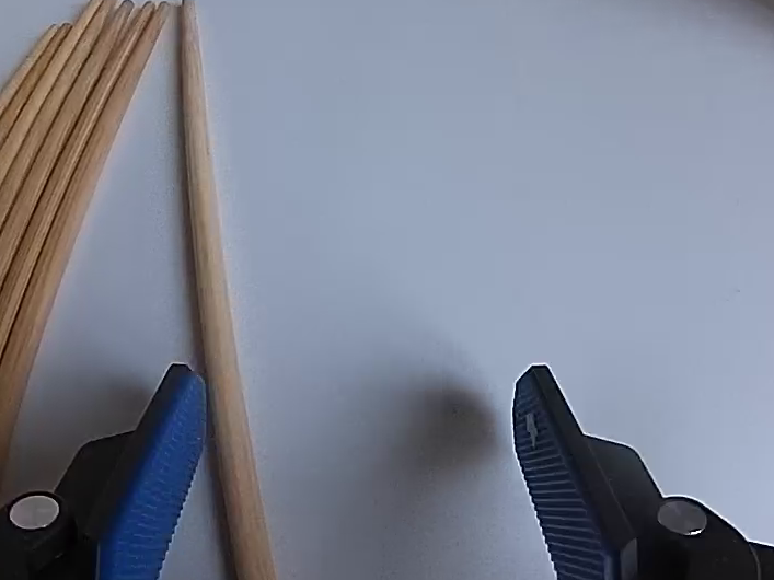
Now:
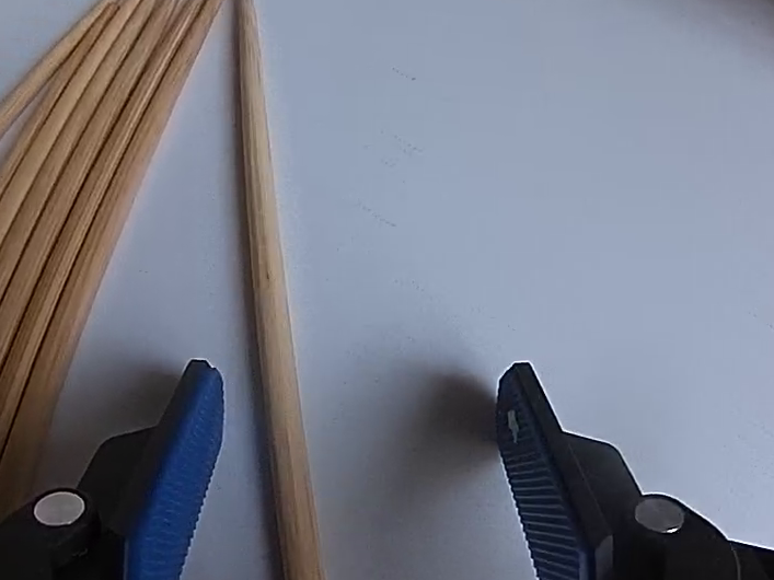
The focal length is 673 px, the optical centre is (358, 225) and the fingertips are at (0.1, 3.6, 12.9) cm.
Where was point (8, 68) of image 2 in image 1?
out of view
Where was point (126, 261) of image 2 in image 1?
[80, 265]
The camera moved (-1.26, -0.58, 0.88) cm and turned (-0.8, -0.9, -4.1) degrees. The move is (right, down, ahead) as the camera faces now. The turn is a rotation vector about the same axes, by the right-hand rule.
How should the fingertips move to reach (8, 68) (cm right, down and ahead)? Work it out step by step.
Same point in image 1: out of view, so can't triangulate
Depth ≈ 19.2 cm
Right of the camera ≈ -11.3 cm
Down from the camera ≈ -5.1 cm
From the fingertips = (right, down, depth) − fingertips = (-11.3, -5.1, 19.2) − (0.1, 3.6, 12.9) = (-11.4, -8.7, 6.3) cm
Between the fingers? no
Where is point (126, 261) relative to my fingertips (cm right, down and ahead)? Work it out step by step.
Same point in image 1: (80, 265)
Lens distortion: too large to triangulate
Depth ≈ 14.7 cm
Right of the camera ≈ -5.3 cm
Down from the camera ≈ 0.8 cm
From the fingertips = (right, down, depth) − fingertips = (-5.3, 0.8, 14.7) − (0.1, 3.6, 12.9) = (-5.4, -2.8, 1.8) cm
Between the fingers? no
